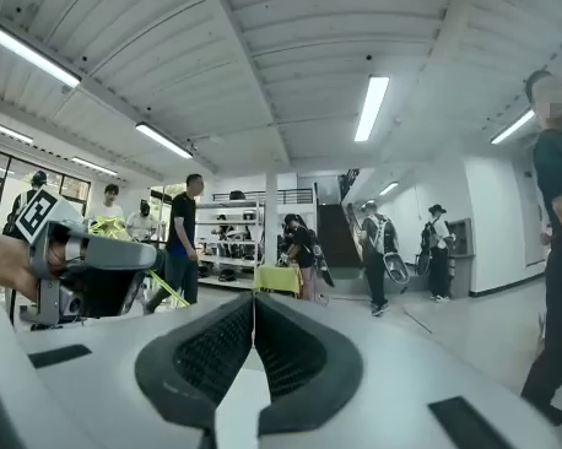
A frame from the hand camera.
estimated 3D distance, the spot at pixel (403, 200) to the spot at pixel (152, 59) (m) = 6.45
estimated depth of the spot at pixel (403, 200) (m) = 5.11
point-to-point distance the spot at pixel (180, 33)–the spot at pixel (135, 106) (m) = 1.49
